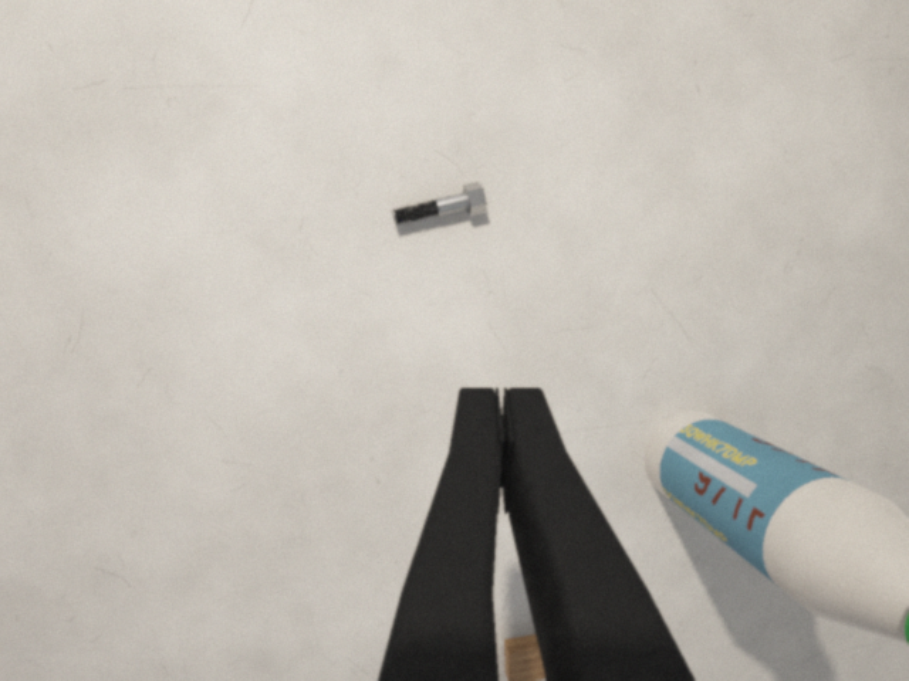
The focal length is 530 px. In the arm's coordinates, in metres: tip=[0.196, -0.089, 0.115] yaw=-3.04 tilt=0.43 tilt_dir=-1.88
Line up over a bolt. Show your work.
Bolt: at (445, 205)
Spot straight below the gripper: (420, 328)
Error right in the image ≈ 0.010 m
Error up in the image ≈ 0.057 m
Image right, in the arm's axes = (cos(yaw), sin(yaw)) = (cos(-3.04), sin(-3.04)) = (-0.995, -0.101)
Image up, in the arm's axes = (-sin(yaw), cos(yaw)) = (0.101, -0.995)
Move = error right * image right + error up * image up = 0.010 * (-0.995, -0.101) + 0.057 * (0.101, -0.995) = (-0.004, -0.058) m
Goal = tip + move = (0.196, -0.089) + (-0.004, -0.058) = (0.192, -0.147) m
Length of the move = sqrt((-0.004)^2 + (-0.058)^2) = 0.058 m
Lined up to begin with (within 0.02 m)? 0.058 >= 0.02, so no
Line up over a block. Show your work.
Block: at (523, 659)
Spot straight below the gripper: (420, 328)
Error right in the image ≈ 0.052 m
Error up in the image ≈ -0.180 m
Image right, in the arm's axes = (cos(yaw), sin(yaw)) = (cos(-3.04), sin(-3.04)) = (-0.995, -0.101)
Image up, in the arm's axes = (-sin(yaw), cos(yaw)) = (0.101, -0.995)
Move = error right * image right + error up * image up = 0.052 * (-0.995, -0.101) + (-0.180) * (0.101, -0.995) = (-0.070, 0.174) m
Goal = tip + move = (0.196, -0.089) + (-0.070, 0.174) = (0.126, 0.085) m
Length of the move = sqrt((-0.070)^2 + 0.174^2) = 0.188 m
Lined up to begin with (within 0.02 m)? 0.188 >= 0.02, so no
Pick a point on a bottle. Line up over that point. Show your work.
Bottle: at (790, 521)
Spot straight below the gripper: (420, 328)
Error right in the image ≈ 0.126 m
Error up in the image ≈ -0.062 m
Image right, in the arm's axes = (cos(yaw), sin(yaw)) = (cos(-3.04), sin(-3.04)) = (-0.995, -0.101)
Image up, in the arm's axes = (-sin(yaw), cos(yaw)) = (0.101, -0.995)
Move = error right * image right + error up * image up = 0.126 * (-0.995, -0.101) + (-0.062) * (0.101, -0.995) = (-0.132, 0.049) m
Goal = tip + move = (0.196, -0.089) + (-0.132, 0.049) = (0.064, -0.040) m
Length of the move = sqrt((-0.132)^2 + 0.049^2) = 0.141 m
Lined up to begin with (within 0.02 m)? 0.141 >= 0.02, so no
